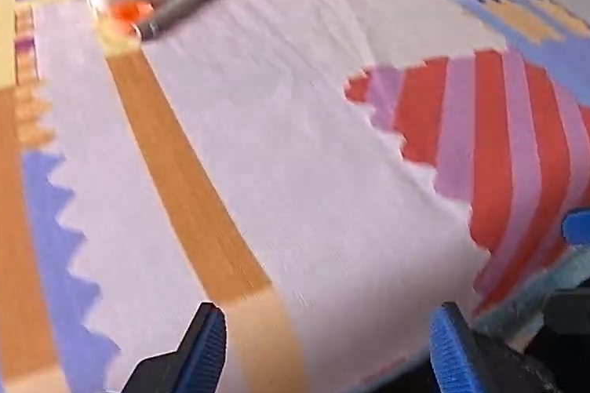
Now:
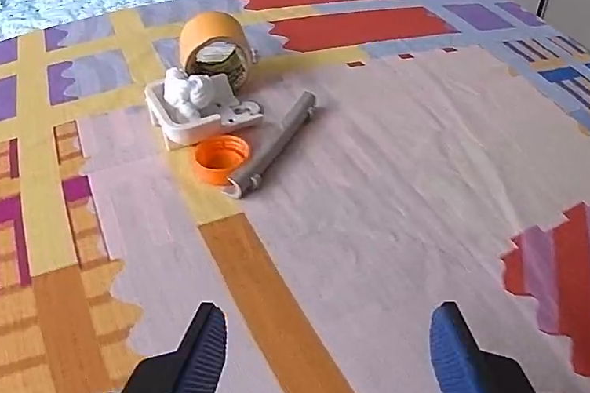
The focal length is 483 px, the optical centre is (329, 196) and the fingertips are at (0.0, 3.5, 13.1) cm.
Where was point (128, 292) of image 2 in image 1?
[45, 96]
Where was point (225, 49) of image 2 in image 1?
out of view
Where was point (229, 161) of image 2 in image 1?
[138, 21]
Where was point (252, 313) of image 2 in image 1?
[130, 105]
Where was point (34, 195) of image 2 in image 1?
out of view
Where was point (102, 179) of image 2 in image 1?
[44, 38]
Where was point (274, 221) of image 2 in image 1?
[163, 54]
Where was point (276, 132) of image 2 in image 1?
[177, 0]
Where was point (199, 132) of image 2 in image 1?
out of view
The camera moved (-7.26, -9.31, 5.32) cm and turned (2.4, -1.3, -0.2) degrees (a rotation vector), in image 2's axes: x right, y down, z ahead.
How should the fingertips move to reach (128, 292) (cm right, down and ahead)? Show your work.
Match in image 1: (45, 96)
Lens distortion: too large to triangulate
Depth ≈ 20.1 cm
Right of the camera ≈ -9.1 cm
Down from the camera ≈ 4.3 cm
From the fingertips = (right, down, depth) - fingertips = (-9.1, 4.3, 20.1) - (0.0, 3.5, 13.1) = (-9.1, 0.8, 7.0) cm
Between the fingers? no
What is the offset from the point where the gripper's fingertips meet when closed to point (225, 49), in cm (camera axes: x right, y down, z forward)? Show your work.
Match in image 1: out of view, so can't triangulate
Depth ≈ 31.4 cm
Right of the camera ≈ -7.1 cm
Down from the camera ≈ -10.1 cm
From the fingertips = (right, down, depth) - fingertips = (-7.1, -10.1, 31.4) - (0.0, 3.5, 13.1) = (-7.1, -13.6, 18.3) cm
Between the fingers? no
